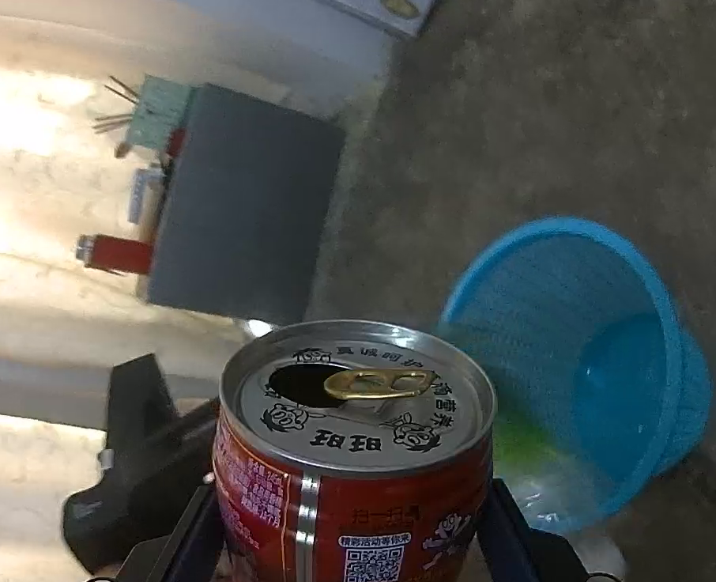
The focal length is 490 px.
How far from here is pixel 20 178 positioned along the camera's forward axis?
106.2 centimetres

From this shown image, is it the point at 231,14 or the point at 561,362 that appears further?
the point at 231,14

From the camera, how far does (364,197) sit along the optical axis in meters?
1.070

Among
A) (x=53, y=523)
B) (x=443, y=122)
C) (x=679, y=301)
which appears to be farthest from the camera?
(x=53, y=523)

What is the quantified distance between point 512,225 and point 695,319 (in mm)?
312

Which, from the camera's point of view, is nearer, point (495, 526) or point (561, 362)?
point (495, 526)

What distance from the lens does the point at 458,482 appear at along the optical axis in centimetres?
8.3

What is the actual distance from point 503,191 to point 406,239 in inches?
9.27

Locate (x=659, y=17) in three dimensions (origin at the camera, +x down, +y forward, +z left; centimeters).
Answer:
(-40.4, 50.2, -40.8)

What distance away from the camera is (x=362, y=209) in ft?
3.518

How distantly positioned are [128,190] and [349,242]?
672 millimetres

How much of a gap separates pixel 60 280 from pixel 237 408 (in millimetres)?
1275

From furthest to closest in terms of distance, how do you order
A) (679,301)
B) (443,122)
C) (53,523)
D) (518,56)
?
(53,523) > (443,122) > (518,56) > (679,301)

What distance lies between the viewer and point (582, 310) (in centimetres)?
44.0

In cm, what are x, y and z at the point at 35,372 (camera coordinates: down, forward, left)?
(16.9, 101.6, 81.3)

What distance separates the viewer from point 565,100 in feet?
2.084

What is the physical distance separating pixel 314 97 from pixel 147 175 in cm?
47.6

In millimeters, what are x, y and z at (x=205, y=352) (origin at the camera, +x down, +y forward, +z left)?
(157, 1264, 411)

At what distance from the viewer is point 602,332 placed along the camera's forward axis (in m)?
0.471

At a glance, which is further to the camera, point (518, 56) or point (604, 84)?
point (518, 56)

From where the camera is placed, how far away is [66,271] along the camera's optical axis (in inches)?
44.44

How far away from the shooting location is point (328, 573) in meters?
0.079

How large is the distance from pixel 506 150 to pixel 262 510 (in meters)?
0.741
